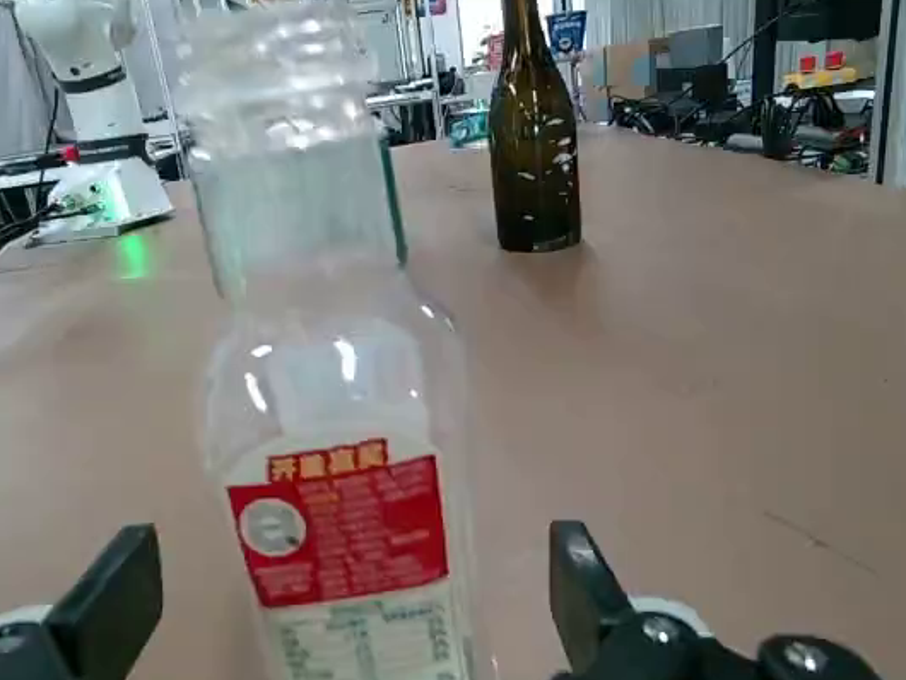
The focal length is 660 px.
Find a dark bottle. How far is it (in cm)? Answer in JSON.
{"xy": [534, 127], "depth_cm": 62.3}
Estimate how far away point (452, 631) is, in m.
0.14
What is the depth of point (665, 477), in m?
0.29
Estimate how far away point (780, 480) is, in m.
0.28
